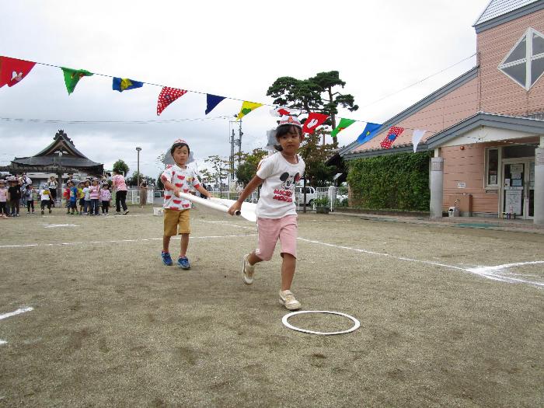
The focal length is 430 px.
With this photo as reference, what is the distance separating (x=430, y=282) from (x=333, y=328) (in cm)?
219

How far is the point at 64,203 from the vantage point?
31.6 meters

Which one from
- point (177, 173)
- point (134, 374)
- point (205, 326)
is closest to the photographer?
point (134, 374)

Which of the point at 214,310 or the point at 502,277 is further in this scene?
the point at 502,277

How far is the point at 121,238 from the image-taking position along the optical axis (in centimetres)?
924

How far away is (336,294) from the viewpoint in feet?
14.4

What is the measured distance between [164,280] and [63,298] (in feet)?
3.79

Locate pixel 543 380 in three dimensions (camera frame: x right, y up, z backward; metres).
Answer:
(1.54, -1.00, -2.45)

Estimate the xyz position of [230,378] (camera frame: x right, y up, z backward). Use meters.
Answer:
(-0.23, -0.97, -2.40)

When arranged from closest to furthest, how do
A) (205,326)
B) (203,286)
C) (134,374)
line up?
(134,374), (205,326), (203,286)

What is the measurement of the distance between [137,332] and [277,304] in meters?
1.35

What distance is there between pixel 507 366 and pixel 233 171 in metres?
41.8

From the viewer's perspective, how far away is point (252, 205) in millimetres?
5188

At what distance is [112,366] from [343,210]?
21517 mm

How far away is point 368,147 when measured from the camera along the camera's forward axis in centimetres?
2358

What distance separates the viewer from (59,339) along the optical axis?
3016 millimetres

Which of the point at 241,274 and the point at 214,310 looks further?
the point at 241,274

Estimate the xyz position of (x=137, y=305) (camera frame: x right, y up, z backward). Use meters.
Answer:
(-1.21, -0.92, -3.89)

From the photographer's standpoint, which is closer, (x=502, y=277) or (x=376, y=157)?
(x=502, y=277)

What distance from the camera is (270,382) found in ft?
7.75

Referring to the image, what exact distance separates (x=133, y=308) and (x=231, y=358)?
1.47 metres

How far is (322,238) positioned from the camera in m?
9.78

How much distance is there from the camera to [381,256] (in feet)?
22.7
